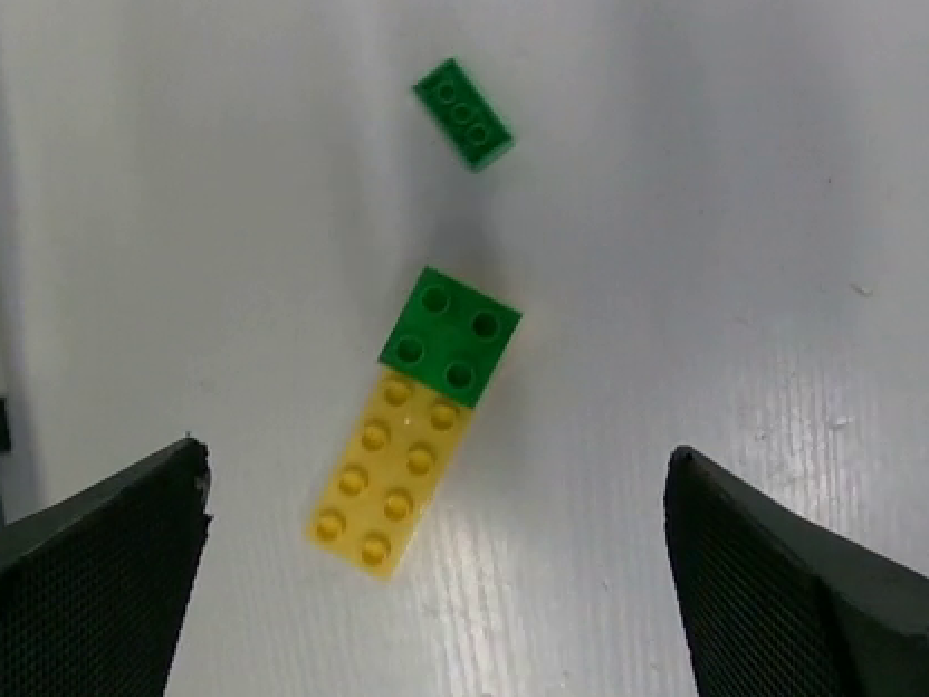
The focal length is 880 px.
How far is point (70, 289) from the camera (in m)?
0.291
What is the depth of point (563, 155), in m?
0.273
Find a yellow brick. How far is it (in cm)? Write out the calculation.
Pixel: (391, 476)
Edge pixels: (344, 452), (430, 495)
Size in the image = √((430 − 344)² + (495 − 452)²) = 96 px
True size ≈ 3.0 cm
Depth = focal length × true size ÷ size in the image = 880 × 3.0 ÷ 96 = 27.5 cm
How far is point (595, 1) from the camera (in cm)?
26.9
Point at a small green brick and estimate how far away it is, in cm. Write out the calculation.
Pixel: (463, 112)
Edge pixels: (432, 73), (495, 157)
Size in the image = √((495 − 432)² + (157 − 73)²) = 105 px
True size ≈ 3.2 cm
Depth = focal length × true size ÷ size in the image = 880 × 3.2 ÷ 105 = 26.8 cm
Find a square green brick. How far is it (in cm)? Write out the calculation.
Pixel: (452, 333)
Edge pixels: (402, 313), (497, 362)
Size in the image = √((497 − 402)² + (362 − 313)²) = 107 px
True size ≈ 3.1 cm
Depth = focal length × true size ÷ size in the image = 880 × 3.1 ÷ 107 = 25.5 cm
